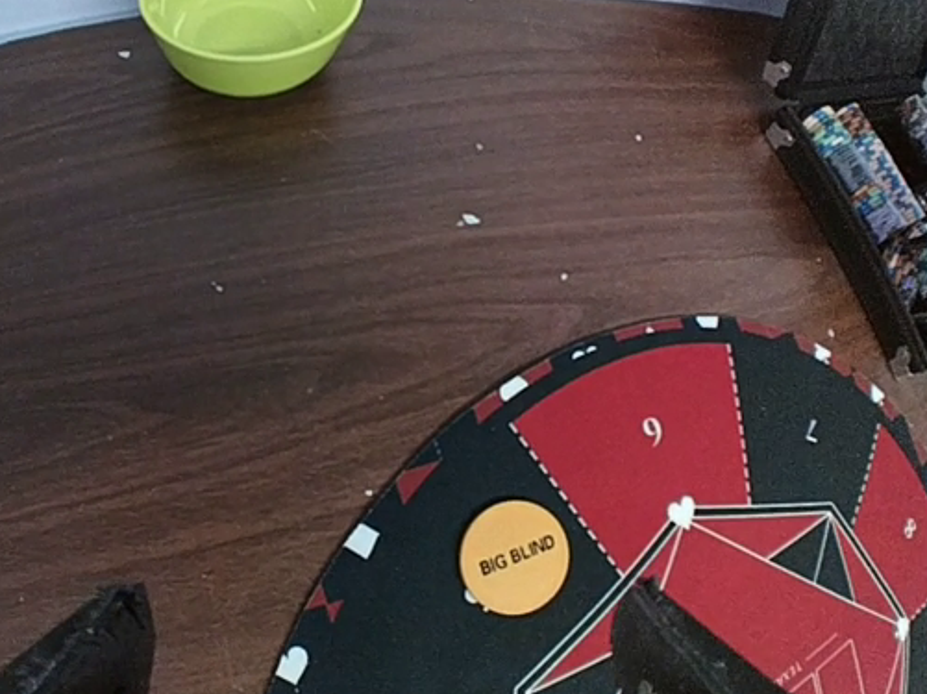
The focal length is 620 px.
In the approach direction, what's the distance between the fingertips and the yellow-green bowl located at x=250, y=10? -> roughly 29 cm
Gripper needs to go left or right to reach the yellow-green bowl located at x=250, y=10? -> left
